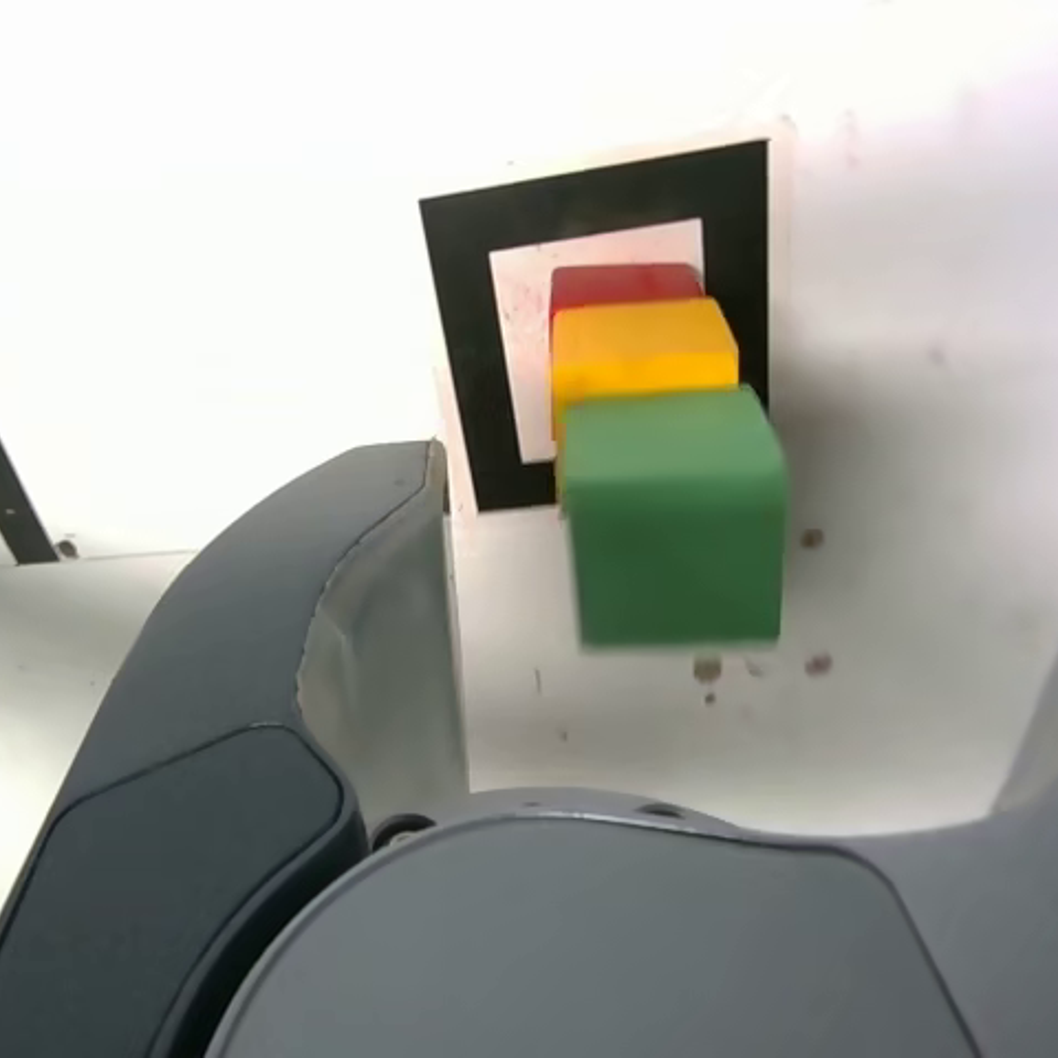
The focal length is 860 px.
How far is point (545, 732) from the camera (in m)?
0.351
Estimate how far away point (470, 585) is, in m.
0.319
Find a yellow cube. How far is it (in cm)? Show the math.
Position in the image: (651, 347)
Edge pixels: (551, 385), (725, 319)
Apparent span = sqrt((725 - 551)^2 + (385 - 319)^2) = 186 px
True span ≈ 4.5 cm
Depth = focal length * true span / apparent span = 860 * 4.5 / 186 = 20.8 cm
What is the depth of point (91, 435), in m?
0.307
